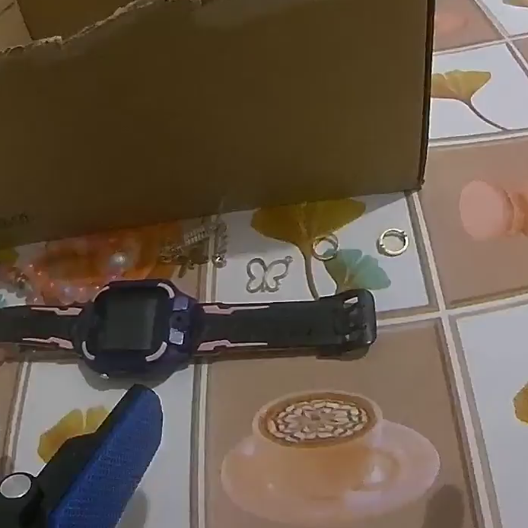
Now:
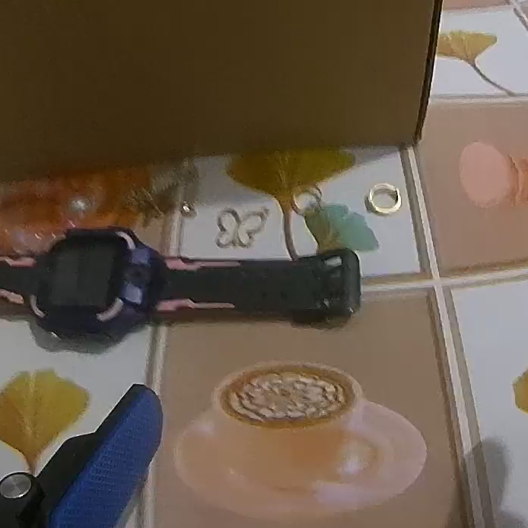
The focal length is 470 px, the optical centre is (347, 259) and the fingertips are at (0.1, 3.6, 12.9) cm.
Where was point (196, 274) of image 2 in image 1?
[230, 317]
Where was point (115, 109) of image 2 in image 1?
[145, 172]
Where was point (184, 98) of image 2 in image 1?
[208, 161]
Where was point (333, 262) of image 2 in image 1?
[351, 300]
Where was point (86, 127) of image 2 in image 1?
[119, 189]
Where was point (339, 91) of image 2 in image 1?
[347, 147]
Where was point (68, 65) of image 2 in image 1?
[100, 137]
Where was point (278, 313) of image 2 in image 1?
[305, 348]
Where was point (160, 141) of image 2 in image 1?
[185, 197]
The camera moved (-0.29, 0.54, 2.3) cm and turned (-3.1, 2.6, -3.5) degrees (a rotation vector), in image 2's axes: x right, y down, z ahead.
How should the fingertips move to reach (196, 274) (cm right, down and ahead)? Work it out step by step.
In image 1: (230, 317)
Lens distortion: too large to triangulate
Depth by eye ≈ 15.3 cm
Right of the camera ≈ -5.1 cm
Down from the camera ≈ 0.5 cm
From the fingertips = (right, down, depth) - fingertips = (-5.1, 0.5, 15.3) - (0.1, 3.6, 12.9) = (-5.2, -3.1, 2.4) cm
Between the fingers? no
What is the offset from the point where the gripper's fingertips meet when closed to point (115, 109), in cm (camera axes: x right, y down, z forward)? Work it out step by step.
In image 1: (145, 172)
Lens distortion: too large to triangulate
Depth by eye ≈ 17.2 cm
Right of the camera ≈ -9.7 cm
Down from the camera ≈ -6.3 cm
From the fingertips = (right, down, depth) - fingertips = (-9.7, -6.3, 17.2) - (0.1, 3.6, 12.9) = (-9.8, -9.9, 4.3) cm
Between the fingers? no
